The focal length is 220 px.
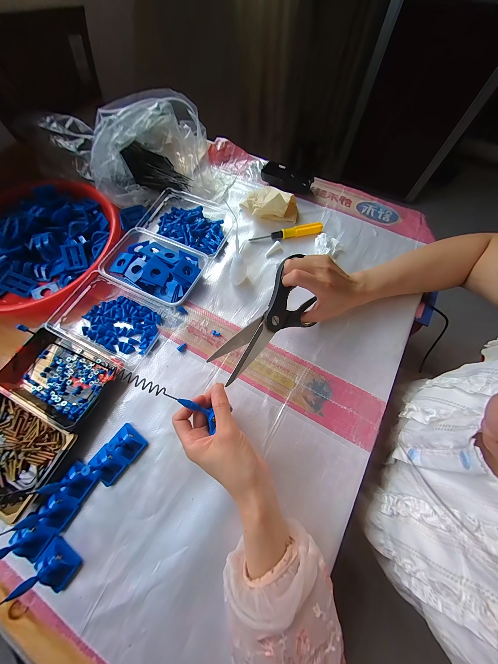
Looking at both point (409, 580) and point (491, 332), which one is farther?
point (491, 332)

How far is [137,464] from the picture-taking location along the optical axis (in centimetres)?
29.6

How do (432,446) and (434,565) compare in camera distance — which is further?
(432,446)

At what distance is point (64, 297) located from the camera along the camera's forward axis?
0.380 meters

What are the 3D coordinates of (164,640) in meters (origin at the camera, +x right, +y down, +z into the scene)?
(-0.091, 0.331, 0.231)

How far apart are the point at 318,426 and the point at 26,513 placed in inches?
15.46

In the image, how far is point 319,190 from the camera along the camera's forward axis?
0.481 meters

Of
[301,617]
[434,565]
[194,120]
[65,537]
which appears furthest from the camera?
[194,120]

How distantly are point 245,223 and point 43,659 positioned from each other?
65.4cm

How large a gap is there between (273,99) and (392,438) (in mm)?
1471

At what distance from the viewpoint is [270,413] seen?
314 mm

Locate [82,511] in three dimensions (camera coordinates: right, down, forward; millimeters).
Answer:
(-214, 231, 277)

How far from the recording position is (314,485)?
0.279m

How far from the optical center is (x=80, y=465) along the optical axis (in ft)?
0.964

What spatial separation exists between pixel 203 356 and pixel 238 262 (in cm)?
16.2

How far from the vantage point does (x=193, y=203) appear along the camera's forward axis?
443 mm

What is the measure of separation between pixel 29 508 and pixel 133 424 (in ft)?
0.497

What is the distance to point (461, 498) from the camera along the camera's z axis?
212 mm

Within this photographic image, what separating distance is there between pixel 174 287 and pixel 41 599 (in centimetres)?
41.8

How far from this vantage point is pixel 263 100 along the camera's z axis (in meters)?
1.007

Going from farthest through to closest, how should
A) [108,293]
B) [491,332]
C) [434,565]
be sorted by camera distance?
1. [491,332]
2. [108,293]
3. [434,565]

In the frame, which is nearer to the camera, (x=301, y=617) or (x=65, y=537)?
(x=301, y=617)

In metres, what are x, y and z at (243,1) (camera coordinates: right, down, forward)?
(-0.020, -1.186, 0.773)
